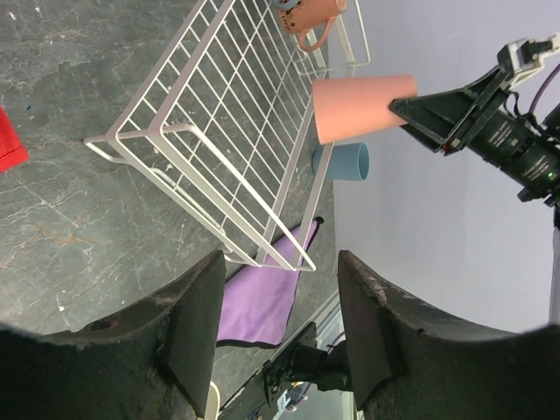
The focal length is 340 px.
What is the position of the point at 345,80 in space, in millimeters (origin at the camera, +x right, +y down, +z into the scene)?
(78, -169, 444)

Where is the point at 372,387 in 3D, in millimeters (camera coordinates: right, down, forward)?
(23, 47, 89)

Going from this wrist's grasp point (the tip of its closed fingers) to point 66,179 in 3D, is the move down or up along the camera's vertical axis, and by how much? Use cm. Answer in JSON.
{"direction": "up", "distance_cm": 4.5}

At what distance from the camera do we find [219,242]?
0.475 meters

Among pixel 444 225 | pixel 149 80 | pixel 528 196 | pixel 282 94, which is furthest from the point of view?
pixel 444 225

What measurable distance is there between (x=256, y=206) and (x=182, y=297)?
462 millimetres

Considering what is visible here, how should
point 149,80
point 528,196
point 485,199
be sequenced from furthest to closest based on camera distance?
point 485,199
point 528,196
point 149,80

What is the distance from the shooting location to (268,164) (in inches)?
22.76

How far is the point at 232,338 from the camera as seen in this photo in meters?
0.493

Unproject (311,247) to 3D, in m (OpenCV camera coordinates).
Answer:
(0.057, 0.081, 0.739)

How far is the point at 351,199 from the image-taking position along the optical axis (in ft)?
2.851

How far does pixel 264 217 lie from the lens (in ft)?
1.881

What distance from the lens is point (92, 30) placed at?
310mm

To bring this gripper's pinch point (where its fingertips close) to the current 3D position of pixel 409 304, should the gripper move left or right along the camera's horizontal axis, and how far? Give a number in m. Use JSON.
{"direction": "right", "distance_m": 0.034}

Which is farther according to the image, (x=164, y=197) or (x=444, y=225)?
(x=444, y=225)

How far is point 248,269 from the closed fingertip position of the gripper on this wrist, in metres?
0.381

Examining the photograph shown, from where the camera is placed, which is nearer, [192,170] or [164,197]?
[192,170]

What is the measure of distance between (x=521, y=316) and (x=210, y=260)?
2.767ft

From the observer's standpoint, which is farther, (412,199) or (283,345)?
(412,199)

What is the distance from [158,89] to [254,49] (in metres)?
0.198

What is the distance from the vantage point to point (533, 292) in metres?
0.715

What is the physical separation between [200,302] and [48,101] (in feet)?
0.900

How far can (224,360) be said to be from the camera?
49.5 centimetres

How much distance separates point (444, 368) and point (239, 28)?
21.12 inches

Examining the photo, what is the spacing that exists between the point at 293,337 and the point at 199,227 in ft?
1.158

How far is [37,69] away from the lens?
0.273 m

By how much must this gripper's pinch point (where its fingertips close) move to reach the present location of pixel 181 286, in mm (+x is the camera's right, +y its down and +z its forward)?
(-28, 3, -49)
